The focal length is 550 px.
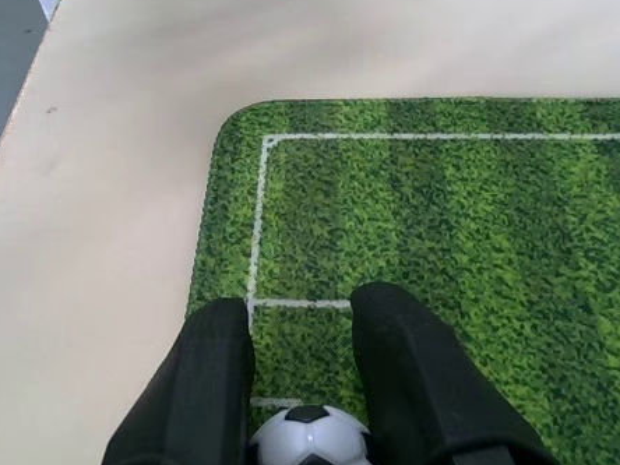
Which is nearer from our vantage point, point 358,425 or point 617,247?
point 358,425

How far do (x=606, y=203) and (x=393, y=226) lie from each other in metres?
0.047

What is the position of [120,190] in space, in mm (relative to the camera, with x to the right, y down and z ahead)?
(-48, -11, 138)

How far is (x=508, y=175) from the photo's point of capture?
131 millimetres

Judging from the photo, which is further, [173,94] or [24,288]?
[173,94]

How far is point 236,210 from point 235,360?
0.058m

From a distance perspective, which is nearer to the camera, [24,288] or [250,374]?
[250,374]

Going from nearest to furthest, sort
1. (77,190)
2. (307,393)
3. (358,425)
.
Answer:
(358,425) < (307,393) < (77,190)

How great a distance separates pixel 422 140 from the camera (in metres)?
0.139

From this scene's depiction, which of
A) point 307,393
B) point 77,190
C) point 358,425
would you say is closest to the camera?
point 358,425

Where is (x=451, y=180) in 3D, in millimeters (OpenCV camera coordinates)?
(33, -12, 131)

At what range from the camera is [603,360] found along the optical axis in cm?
10.4

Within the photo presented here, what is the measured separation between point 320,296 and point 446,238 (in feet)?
0.100

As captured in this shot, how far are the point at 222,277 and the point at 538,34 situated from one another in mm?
114

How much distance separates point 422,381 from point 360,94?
0.099 metres

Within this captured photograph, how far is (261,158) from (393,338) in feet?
0.230

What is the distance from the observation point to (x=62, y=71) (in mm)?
167

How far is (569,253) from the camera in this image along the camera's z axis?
11.8cm

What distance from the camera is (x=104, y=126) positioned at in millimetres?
152

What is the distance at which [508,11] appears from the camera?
16.9 cm

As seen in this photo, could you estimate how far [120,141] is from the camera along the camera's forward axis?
0.148 metres

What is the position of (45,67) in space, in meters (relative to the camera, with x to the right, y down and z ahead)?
(-0.082, -0.051, 0.169)

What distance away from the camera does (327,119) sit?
14.5cm
